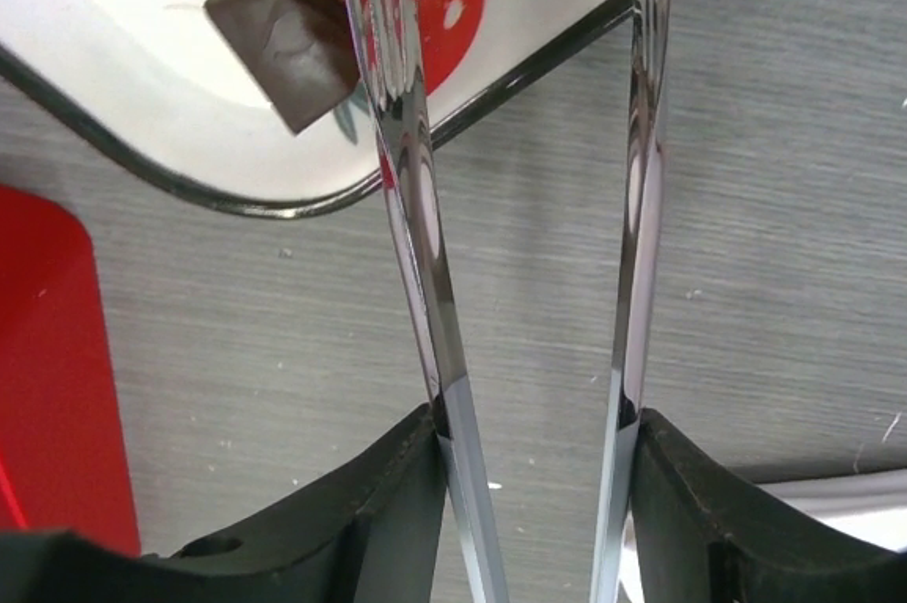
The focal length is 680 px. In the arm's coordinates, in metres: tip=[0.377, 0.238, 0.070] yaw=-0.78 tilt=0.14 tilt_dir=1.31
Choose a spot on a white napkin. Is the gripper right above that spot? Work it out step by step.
White napkin: pixel (896, 506)
Where the gripper would land: (550, 257)
Gap right in the picture ≈ 0.123 m
Gap up in the picture ≈ -0.093 m
Picture right, in the arm's axes = (cos(yaw), sin(yaw)) = (cos(-0.78), sin(-0.78)) = (0.711, -0.703)
Picture up, in the arm's axes = (-sin(yaw), cos(yaw)) = (0.703, 0.711)
Move = gap right × picture right + gap up × picture up = 0.123 × (0.711, -0.703) + (-0.093) × (0.703, 0.711) = (0.022, -0.153) m
New position = tip + move = (0.377, 0.238) + (0.022, -0.153) = (0.399, 0.085) m
Length of the move = √(0.022² + (-0.153)²) = 0.155 m
Lined up (within 0.02 m)? 0.155 ≥ 0.02, so no
